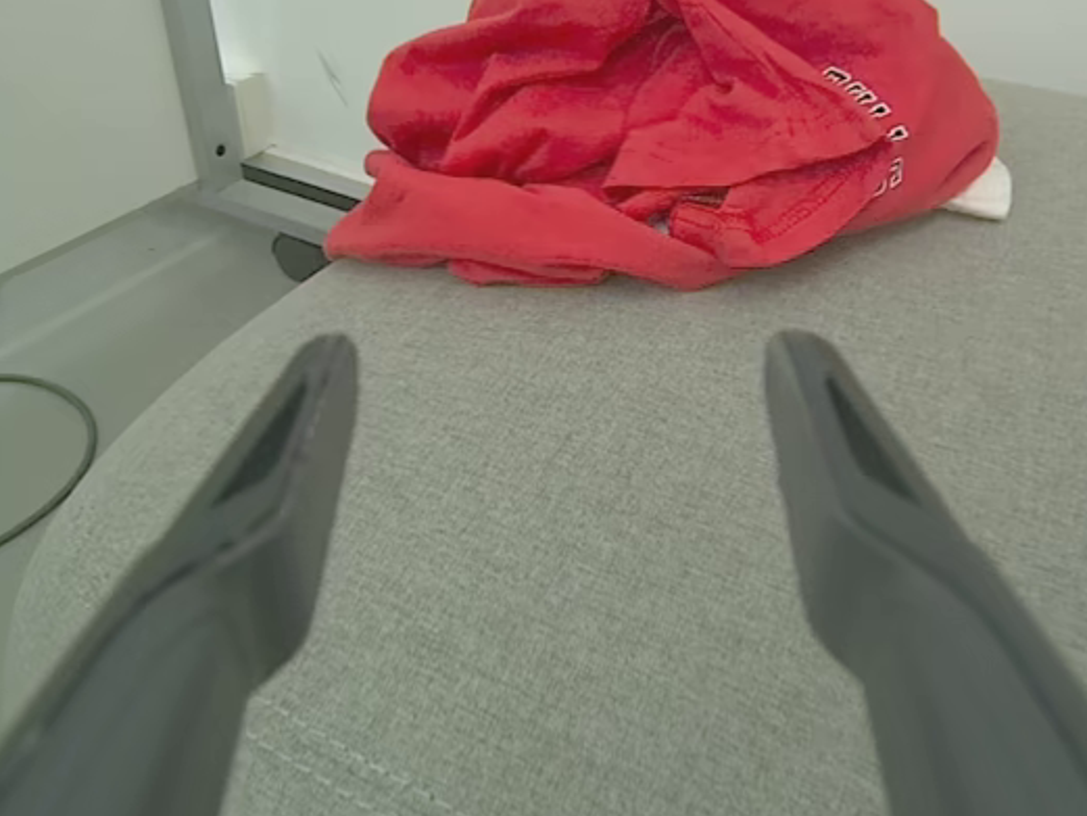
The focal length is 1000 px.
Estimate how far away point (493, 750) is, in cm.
23.2
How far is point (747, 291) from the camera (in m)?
0.351
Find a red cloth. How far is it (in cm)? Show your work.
Pixel: (691, 107)
Edge pixels: (389, 146), (937, 25)
Apparent size = √((937 − 389)² + (146 − 25)²) = 561 px
Real size ≈ 21.5 cm
Depth = focal length × real size ÷ apparent size = 1000 × 21.5 ÷ 561 = 38.3 cm
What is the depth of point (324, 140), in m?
1.061
